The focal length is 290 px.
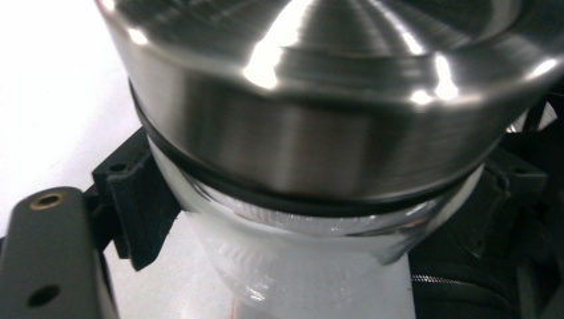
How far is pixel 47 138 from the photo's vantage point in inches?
8.50

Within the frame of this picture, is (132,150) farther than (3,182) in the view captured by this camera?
No

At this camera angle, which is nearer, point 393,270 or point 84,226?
point 84,226

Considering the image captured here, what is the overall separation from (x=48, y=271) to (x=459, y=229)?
10.0 centimetres

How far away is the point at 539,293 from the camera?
0.062 m

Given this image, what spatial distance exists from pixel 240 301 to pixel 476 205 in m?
0.134

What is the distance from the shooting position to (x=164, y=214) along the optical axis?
0.285 ft

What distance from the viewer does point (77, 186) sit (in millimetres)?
197

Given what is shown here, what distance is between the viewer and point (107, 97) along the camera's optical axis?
24.8 centimetres

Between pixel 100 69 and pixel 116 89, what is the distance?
34mm

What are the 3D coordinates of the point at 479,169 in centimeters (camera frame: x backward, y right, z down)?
(-7.7, 5.3, 0.3)

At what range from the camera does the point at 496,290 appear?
18.9cm

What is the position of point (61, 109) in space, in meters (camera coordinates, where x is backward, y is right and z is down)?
(-0.235, -0.181, -0.041)

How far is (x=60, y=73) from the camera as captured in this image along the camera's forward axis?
25.8cm

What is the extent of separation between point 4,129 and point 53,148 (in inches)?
1.68

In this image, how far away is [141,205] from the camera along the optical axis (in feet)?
0.247

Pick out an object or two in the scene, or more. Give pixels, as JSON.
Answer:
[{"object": "lid", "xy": [319, 100]}, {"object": "clear glass jar", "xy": [299, 265]}]

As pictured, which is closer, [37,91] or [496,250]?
[496,250]
